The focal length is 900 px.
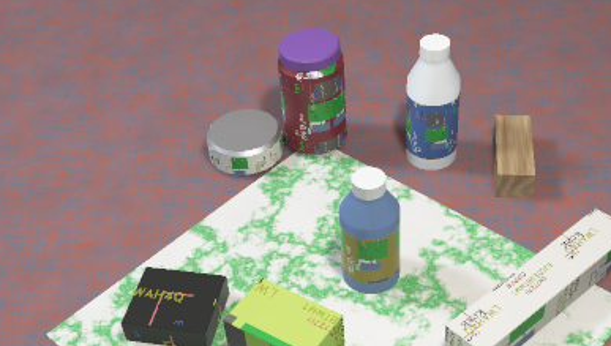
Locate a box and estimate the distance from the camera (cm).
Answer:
(176, 308), 82.6 cm

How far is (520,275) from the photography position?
81.8 cm

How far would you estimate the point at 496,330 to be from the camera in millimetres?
772

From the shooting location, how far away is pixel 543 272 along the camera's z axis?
819 millimetres

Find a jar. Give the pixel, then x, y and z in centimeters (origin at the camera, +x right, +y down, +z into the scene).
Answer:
[313,90], at (0.8, -8.6, 95.8)

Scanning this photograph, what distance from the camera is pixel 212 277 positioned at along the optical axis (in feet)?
2.799

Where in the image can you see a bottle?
(433,106)

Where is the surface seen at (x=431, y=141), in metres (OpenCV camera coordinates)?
(0.133, -0.033, 0.968)

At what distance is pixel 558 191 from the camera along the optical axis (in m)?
0.954

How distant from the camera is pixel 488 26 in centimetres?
120.1

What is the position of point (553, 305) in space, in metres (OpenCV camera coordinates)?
(0.219, 0.118, 0.806)

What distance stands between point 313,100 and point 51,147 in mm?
335

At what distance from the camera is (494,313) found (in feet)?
2.579

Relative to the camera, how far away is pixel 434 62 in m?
0.920
